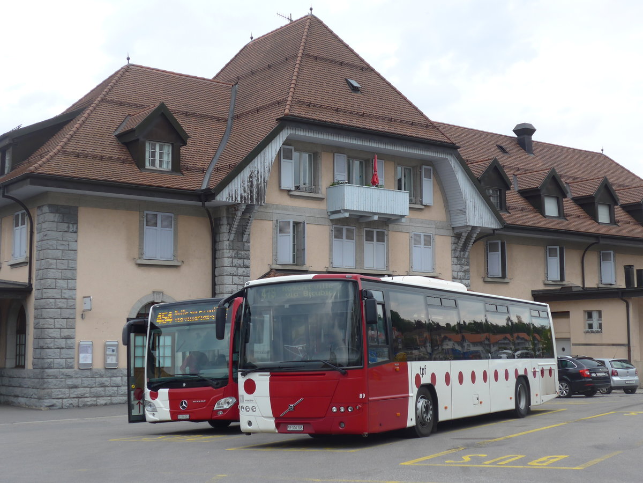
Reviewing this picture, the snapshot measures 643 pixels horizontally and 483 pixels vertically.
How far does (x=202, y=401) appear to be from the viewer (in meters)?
16.0

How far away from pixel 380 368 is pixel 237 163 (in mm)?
15357

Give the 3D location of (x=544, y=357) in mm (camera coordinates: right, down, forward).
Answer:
(5665, 2945, 21766)

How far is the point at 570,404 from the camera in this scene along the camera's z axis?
80.2 ft

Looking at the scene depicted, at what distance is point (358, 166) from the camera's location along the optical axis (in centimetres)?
3238

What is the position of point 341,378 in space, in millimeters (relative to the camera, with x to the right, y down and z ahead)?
(302, 2105, 13234)

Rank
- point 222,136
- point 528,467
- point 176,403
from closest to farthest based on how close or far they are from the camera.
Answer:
1. point 528,467
2. point 176,403
3. point 222,136

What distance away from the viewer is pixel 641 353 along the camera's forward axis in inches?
1469

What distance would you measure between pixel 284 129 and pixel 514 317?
11.9 m

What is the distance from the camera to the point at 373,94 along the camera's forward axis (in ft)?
110

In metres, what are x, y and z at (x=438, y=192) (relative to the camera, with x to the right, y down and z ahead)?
(4.73, -1.98, 34.62)

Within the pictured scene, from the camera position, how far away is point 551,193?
4050 centimetres

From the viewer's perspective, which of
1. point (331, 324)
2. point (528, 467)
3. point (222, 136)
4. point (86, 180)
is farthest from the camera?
point (222, 136)

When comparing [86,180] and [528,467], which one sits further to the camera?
[86,180]

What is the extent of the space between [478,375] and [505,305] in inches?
98.3

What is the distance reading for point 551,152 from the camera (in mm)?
47844

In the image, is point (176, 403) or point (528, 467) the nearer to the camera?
point (528, 467)

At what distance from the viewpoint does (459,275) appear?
35.3 metres

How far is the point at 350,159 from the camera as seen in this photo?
32.1 meters

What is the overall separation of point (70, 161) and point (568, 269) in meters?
24.9

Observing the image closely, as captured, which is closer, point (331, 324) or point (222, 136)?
point (331, 324)

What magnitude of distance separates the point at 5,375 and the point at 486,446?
1945cm

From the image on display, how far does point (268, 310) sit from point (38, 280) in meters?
14.1
